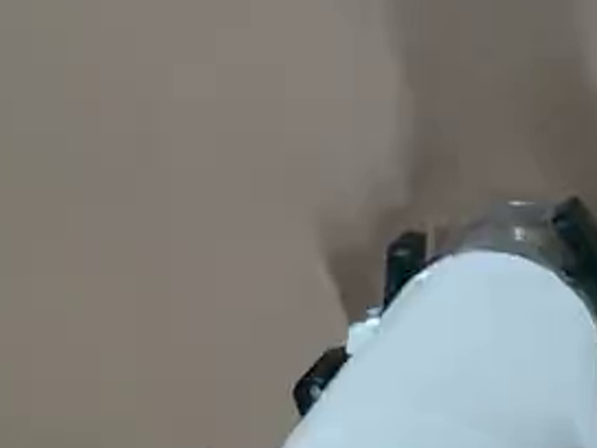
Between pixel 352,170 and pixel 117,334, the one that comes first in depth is pixel 352,170.
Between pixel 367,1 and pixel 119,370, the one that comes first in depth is pixel 367,1.
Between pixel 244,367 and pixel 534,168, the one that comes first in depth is pixel 534,168.
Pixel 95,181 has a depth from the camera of 0.324 m.
